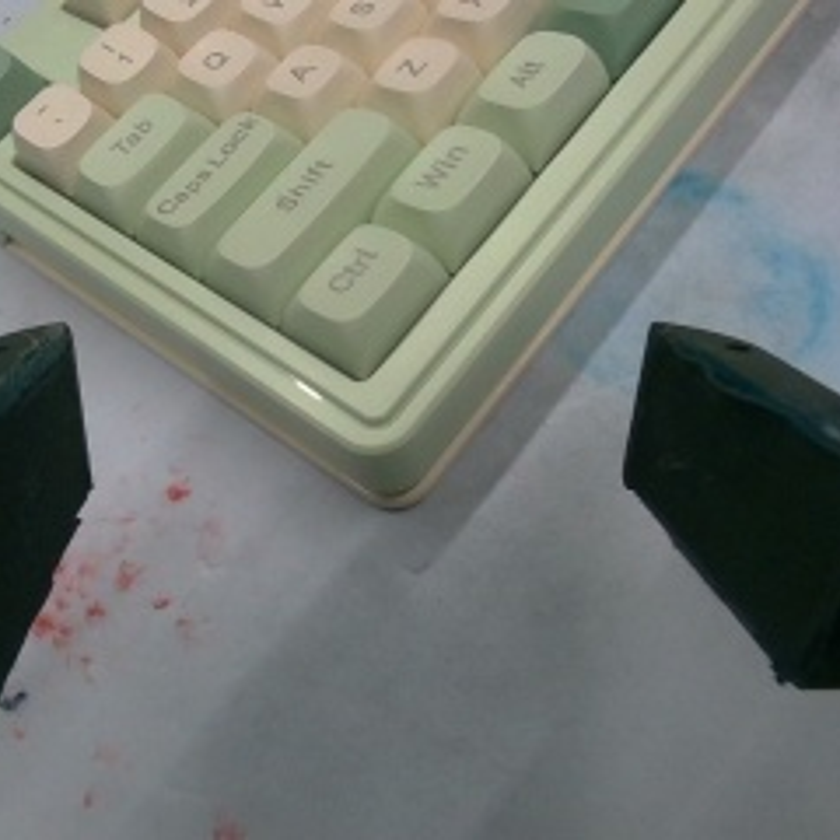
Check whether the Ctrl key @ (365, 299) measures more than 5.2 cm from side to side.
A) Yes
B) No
B) No
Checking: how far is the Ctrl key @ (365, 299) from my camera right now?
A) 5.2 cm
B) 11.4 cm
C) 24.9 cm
B) 11.4 cm
